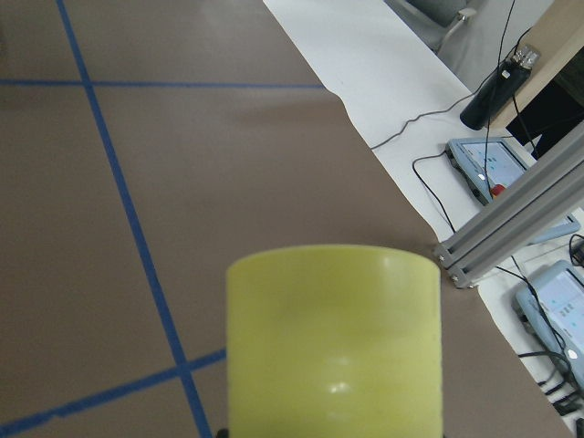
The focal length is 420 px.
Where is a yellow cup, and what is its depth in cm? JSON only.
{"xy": [333, 324], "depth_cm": 10.8}
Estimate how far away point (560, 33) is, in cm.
94.6
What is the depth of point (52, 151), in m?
0.467
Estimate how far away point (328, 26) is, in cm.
118.0
